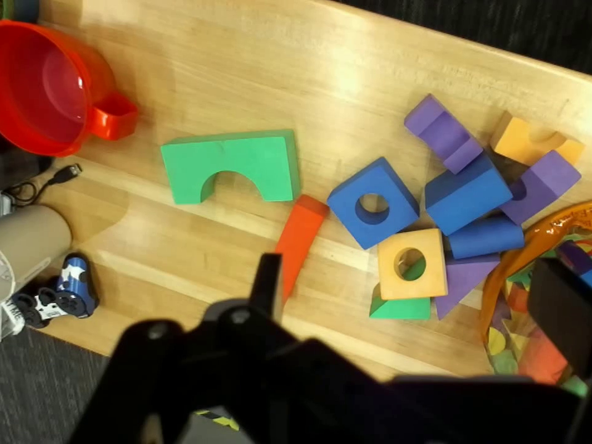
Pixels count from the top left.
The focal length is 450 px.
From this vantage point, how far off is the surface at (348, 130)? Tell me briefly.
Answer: The camera is 50.5 cm from the surface at (348, 130).
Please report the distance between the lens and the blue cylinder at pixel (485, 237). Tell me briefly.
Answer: Somewhere near 47.5 cm.
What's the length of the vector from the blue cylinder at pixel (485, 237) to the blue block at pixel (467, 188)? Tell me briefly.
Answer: Estimated: 8.0 cm.
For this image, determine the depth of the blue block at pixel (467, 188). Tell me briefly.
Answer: It's about 42.6 cm away.
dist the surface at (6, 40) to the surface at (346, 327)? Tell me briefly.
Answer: Close to 51.5 cm.
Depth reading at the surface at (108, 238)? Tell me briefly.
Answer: 65.2 cm from the camera.
